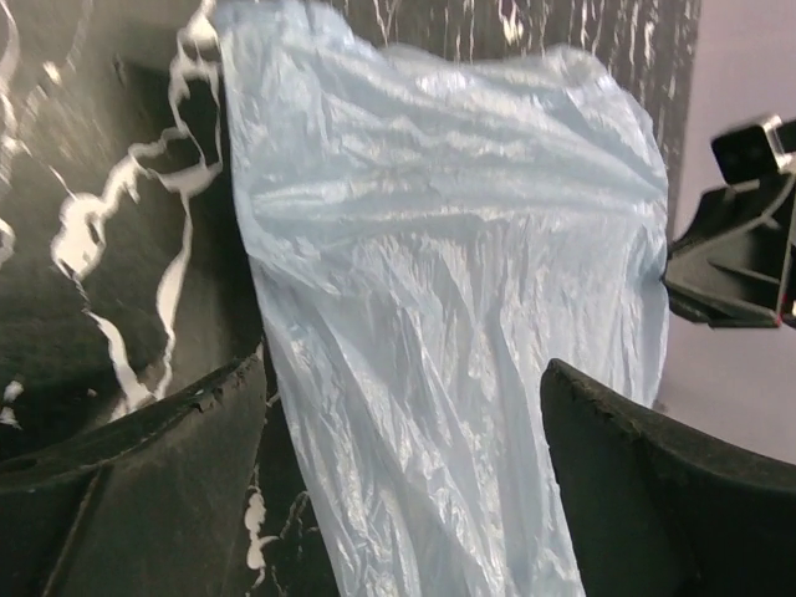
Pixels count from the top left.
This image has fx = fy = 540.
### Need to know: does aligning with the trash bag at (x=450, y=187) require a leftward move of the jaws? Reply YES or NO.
NO.

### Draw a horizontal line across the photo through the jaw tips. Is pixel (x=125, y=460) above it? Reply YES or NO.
NO.

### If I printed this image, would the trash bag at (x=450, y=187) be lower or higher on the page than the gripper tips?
The trash bag at (x=450, y=187) is higher in the image.

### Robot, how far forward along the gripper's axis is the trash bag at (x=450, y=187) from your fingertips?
Looks like 9.3 cm.

